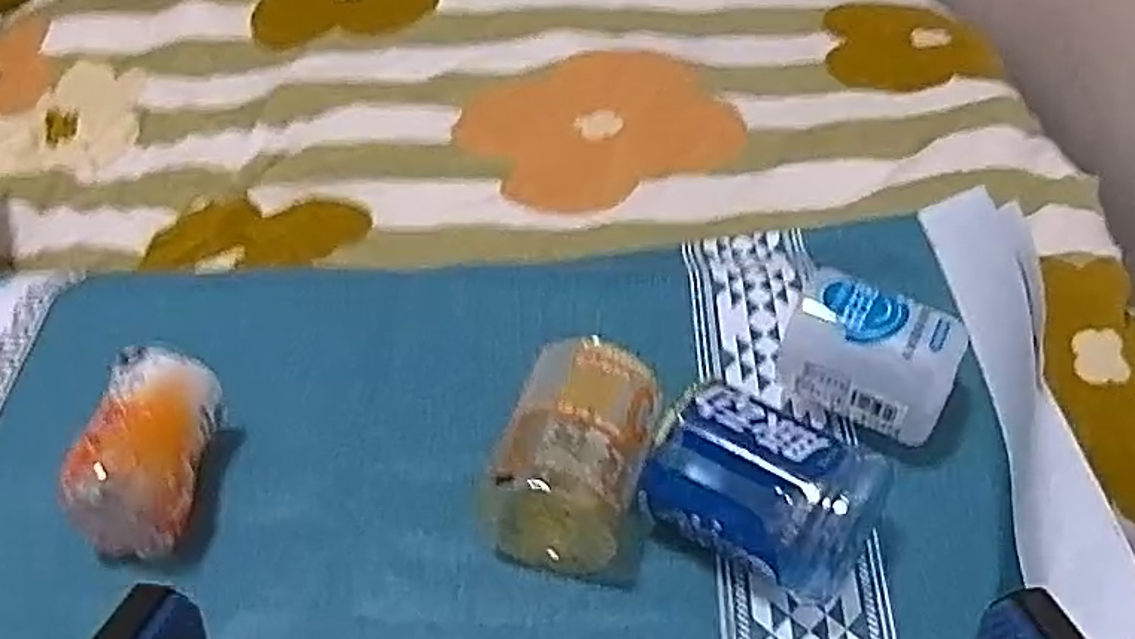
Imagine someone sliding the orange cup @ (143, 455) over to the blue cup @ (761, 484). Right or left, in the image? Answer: right
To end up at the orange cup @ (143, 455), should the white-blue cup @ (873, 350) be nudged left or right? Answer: left
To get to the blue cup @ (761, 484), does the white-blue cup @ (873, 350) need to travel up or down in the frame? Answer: down
